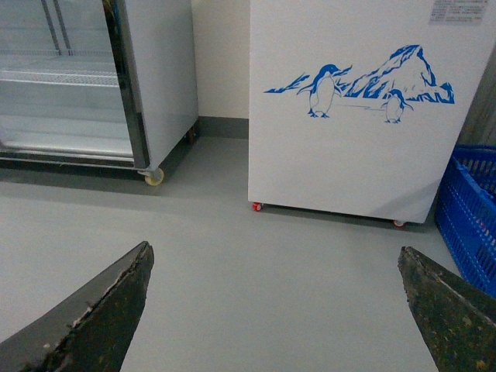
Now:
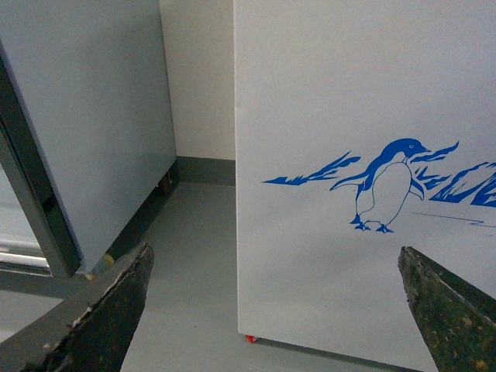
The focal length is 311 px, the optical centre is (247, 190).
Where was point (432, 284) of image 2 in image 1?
on the gripper
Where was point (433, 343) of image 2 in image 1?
on the gripper
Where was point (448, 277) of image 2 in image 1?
on the gripper
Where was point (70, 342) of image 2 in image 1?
on the gripper
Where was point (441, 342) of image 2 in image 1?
on the gripper
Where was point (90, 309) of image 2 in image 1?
on the gripper
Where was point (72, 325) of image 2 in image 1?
on the gripper
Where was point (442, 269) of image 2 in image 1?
on the gripper
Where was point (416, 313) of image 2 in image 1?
on the gripper
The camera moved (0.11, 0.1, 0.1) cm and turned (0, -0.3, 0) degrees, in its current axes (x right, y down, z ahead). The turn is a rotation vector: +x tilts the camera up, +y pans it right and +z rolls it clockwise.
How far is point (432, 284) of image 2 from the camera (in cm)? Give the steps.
Match in image 1: it moves with the camera, so can't triangulate
Depth by eye ≈ 8.3 cm
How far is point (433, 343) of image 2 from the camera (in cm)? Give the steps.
Match in image 1: it moves with the camera, so can't triangulate
Depth by eye ≈ 8.4 cm
